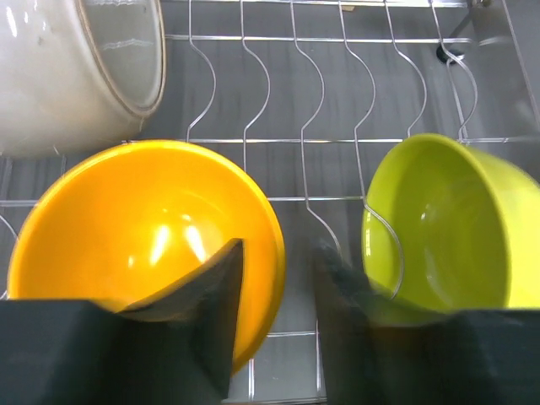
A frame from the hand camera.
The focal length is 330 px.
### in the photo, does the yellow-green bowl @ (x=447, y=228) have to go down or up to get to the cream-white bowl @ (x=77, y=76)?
Up.

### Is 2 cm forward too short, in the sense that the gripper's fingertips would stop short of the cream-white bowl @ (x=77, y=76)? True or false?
True.

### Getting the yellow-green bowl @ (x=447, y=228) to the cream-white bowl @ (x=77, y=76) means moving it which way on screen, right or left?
Left.

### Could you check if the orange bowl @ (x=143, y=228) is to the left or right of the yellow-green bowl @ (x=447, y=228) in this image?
Left.

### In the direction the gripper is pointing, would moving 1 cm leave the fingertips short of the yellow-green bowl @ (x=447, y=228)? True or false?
True.

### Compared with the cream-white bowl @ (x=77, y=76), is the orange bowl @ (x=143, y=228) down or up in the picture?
Down.

